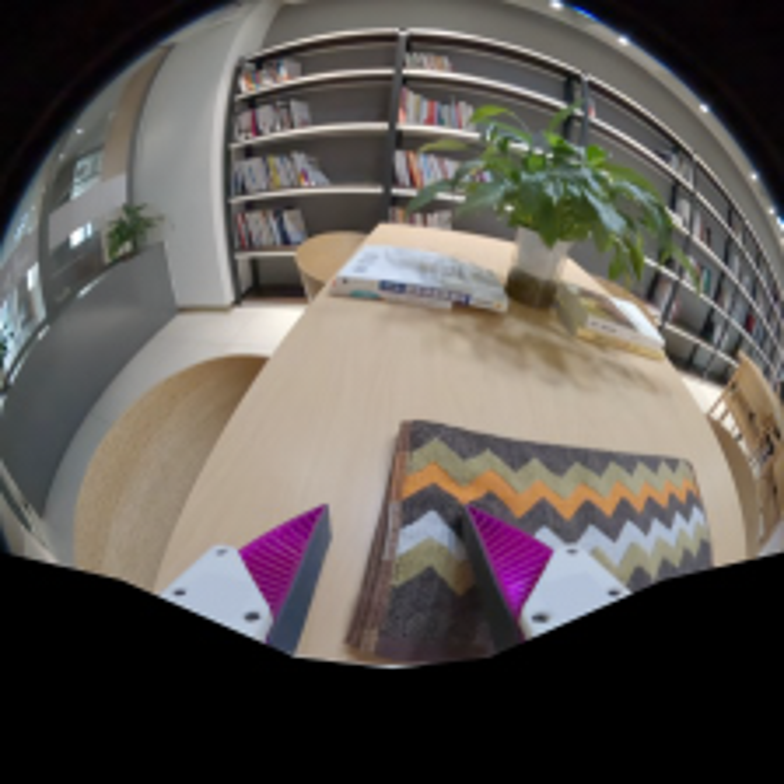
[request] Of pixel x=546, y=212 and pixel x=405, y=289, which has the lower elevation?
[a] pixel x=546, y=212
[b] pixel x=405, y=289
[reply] [b]
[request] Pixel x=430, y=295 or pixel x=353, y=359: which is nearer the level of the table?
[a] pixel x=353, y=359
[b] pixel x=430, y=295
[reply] [a]
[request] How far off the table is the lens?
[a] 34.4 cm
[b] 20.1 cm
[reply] [b]
